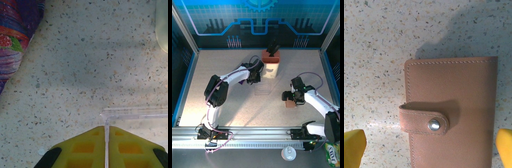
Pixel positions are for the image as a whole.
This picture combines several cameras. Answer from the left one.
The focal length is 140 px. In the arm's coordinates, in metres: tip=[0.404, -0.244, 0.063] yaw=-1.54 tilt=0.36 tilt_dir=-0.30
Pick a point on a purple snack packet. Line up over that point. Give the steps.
Purple snack packet: at (10, 45)
Spot straight below the gripper: (101, 110)
Error right in the image: about -0.073 m
Error up in the image: about 0.062 m
Image right, in the arm's axes = (cos(yaw), sin(yaw)) = (cos(-1.54), sin(-1.54)) = (0.031, -1.000)
Image up, in the arm's axes = (-sin(yaw), cos(yaw)) = (1.000, 0.031)
Move = error right * image right + error up * image up = -0.073 * (0.031, -1.000) + 0.062 * (1.000, 0.031) = (0.060, 0.075) m
Goal = tip + move = (0.404, -0.244) + (0.060, 0.075) = (0.464, -0.169) m
Distance to move = sqrt(0.060^2 + 0.075^2) = 0.096 m
Lined up before moving (within 0.02 m)? 0.096 >= 0.02, so no
